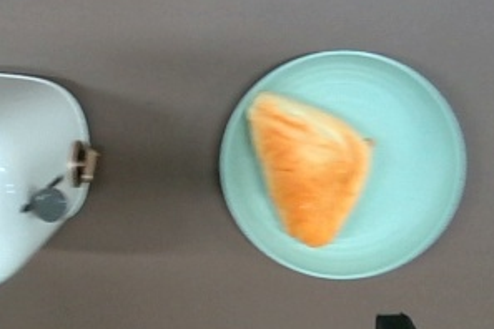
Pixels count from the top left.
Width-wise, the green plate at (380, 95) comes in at 20 cm.
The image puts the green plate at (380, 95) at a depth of 53 cm.
